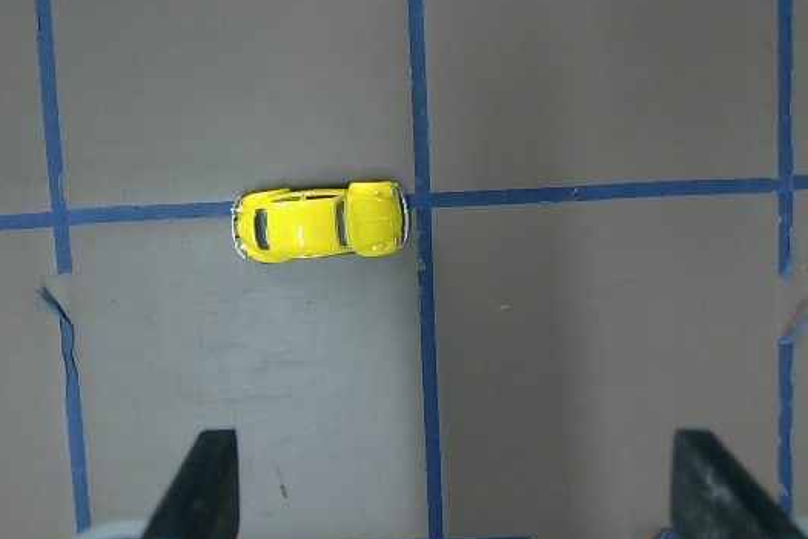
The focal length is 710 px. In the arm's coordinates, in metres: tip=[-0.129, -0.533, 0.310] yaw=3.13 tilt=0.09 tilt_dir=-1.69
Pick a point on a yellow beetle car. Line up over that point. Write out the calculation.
Yellow beetle car: at (283, 226)
Where the gripper would land: (412, 267)
Gap right in the image ≈ -0.080 m
Gap up in the image ≈ 0.031 m
Image right, in the arm's axes = (cos(yaw), sin(yaw)) = (cos(3.13), sin(3.13)) = (-1.000, 0.012)
Image up, in the arm's axes = (-sin(yaw), cos(yaw)) = (-0.012, -1.000)
Move = gap right · image right + gap up · image up = -0.080 · (-1.000, 0.012) + 0.031 · (-0.012, -1.000) = (0.080, -0.032) m
Goal = tip + move = (-0.129, -0.533) + (0.080, -0.032) = (-0.049, -0.565) m
Length of the move = √(0.080² + (-0.032)²) = 0.086 m
Lined up to begin with (within 0.02 m)? 0.086 ≥ 0.02, so no
